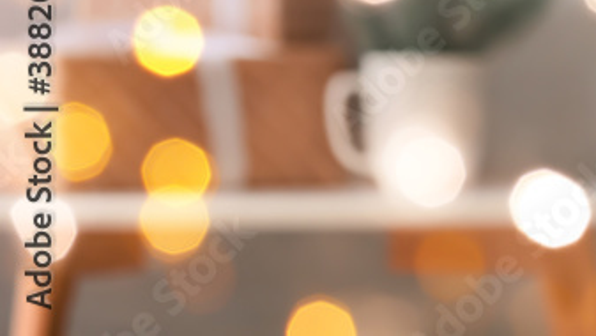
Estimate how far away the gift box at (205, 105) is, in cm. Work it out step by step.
Opposite edges: (58, 68), (345, 64)
Actual size ≈ 23.6 cm
Size in the image = √((345 − 58)² + (68 − 64)²) = 287 px
Focal length ≈ 4720 px
Depth = focal length × actual size ÷ size in the image = 4720 × 23.6 ÷ 287 = 388.1 cm
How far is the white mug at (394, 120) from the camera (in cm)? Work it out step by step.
Opposite edges: (326, 129), (484, 129)
Actual size ≈ 13.3 cm
Size in the image = 484 − 326 = 158 px
Depth = focal length × actual size ÷ size in the image = 4720 × 13.3 ÷ 158 = 397.3 cm
